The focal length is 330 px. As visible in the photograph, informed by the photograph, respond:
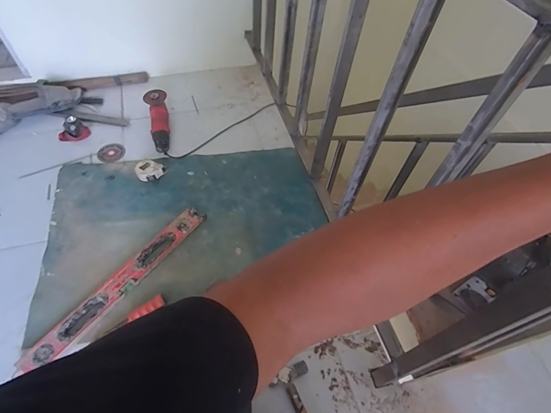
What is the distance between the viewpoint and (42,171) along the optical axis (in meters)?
1.114

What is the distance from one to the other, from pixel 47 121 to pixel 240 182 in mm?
777

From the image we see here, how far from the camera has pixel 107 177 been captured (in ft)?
3.723

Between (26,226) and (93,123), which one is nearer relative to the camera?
(26,226)

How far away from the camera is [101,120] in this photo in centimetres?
130.2

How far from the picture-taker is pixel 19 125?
1211mm

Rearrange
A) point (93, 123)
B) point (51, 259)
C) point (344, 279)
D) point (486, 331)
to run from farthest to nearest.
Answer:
point (93, 123) > point (51, 259) > point (486, 331) > point (344, 279)

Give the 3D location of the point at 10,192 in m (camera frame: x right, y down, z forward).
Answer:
(-0.848, -0.047, 1.056)

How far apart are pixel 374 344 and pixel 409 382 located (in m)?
0.112

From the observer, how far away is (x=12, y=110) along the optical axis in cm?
121.8

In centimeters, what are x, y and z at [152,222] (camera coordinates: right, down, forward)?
(-38.0, 4.8, 101.8)

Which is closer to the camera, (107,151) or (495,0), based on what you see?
(495,0)

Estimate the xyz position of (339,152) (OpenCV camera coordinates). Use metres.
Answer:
(0.258, -0.219, 1.333)

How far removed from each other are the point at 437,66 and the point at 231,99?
2.786 ft

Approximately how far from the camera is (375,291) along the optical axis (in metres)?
0.220

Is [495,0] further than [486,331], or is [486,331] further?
[495,0]

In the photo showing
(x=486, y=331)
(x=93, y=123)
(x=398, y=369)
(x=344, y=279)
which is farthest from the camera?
(x=93, y=123)

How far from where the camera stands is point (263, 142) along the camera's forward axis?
127.8cm

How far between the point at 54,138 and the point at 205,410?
4.292 feet

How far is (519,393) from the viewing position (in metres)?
0.799

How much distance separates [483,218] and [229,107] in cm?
130.2

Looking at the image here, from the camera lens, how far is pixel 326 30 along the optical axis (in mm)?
924

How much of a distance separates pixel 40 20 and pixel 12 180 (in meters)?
0.721
